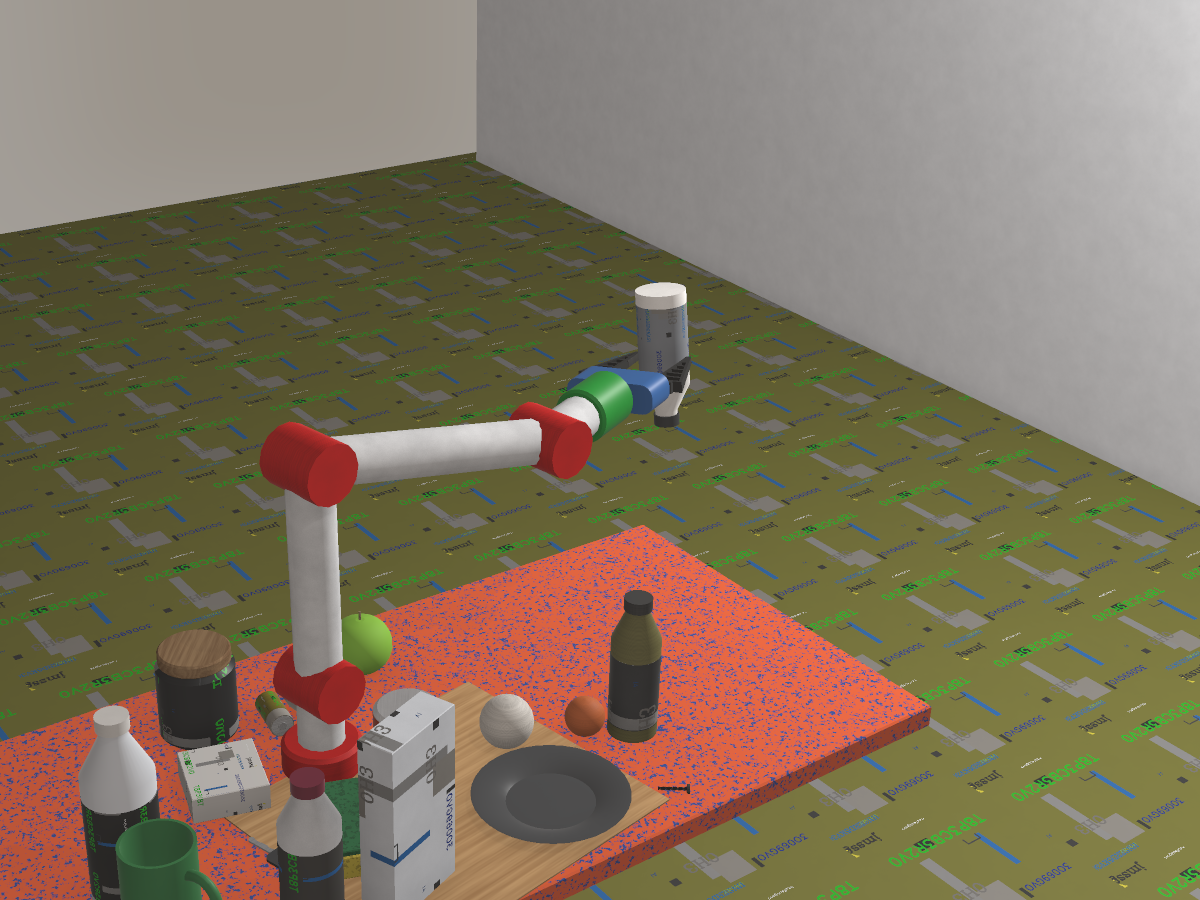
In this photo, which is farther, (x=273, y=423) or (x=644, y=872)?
(x=273, y=423)

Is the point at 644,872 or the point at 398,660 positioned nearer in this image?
the point at 398,660

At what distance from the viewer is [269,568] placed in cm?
396.3

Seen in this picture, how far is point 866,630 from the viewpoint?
3.814 metres

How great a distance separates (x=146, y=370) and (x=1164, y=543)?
2.782 m

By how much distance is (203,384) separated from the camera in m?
4.868

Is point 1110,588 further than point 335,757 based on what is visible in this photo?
Yes

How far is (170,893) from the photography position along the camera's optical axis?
148.9cm

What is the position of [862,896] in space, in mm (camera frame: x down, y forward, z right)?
(773, 3020, 454)

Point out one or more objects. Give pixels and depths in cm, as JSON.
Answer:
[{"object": "bottle", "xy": [662, 339], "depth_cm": 198.4}]

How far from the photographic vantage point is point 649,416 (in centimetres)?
478.3

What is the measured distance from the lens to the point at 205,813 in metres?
1.687

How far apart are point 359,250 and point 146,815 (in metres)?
4.512

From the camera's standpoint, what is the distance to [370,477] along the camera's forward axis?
1.649 meters

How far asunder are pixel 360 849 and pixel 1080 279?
3441mm

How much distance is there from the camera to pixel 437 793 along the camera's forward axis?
5.155ft

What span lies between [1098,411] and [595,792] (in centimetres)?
318.7

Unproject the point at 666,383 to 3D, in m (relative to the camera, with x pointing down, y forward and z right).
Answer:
(-0.073, 1.913, 0.073)
